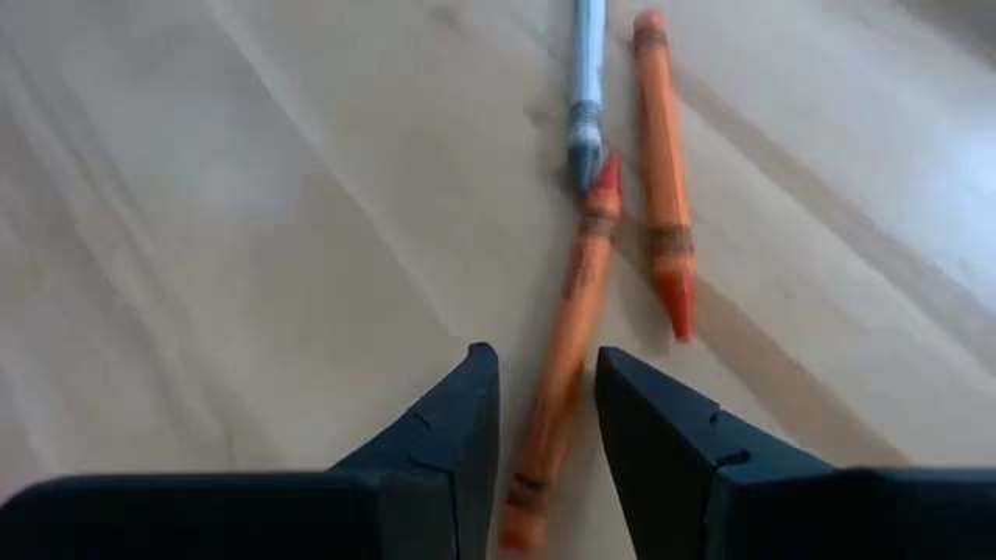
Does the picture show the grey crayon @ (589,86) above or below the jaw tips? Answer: Above.
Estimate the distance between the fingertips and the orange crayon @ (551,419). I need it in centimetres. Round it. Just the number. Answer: 1
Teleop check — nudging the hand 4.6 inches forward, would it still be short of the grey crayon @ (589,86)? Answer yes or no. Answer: No.
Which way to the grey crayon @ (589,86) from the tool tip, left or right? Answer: right
